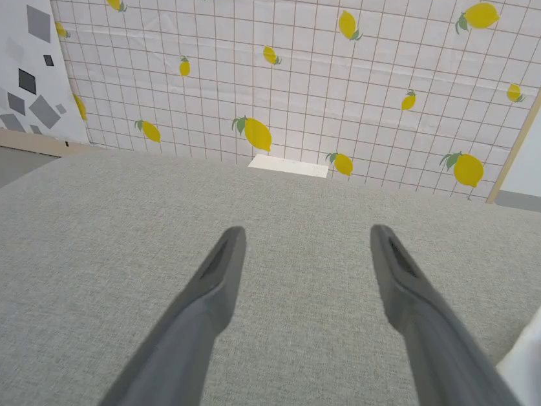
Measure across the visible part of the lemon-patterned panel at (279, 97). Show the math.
Physical size ≈ 125.7 cm
Edge pixels: (79, 97), (538, 97)
Size in the image = 538 - 79 = 459 px
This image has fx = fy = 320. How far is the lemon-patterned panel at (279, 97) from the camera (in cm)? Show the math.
Depth = focal length * physical size / size in the image = 320 * 125.7 / 459 = 87.6 cm
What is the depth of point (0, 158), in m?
1.077
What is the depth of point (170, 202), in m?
0.320
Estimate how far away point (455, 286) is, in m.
0.250
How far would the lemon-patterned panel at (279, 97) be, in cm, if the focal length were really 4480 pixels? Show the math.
Depth = focal length * physical size / size in the image = 4480 * 125.7 / 459 = 1226.9 cm
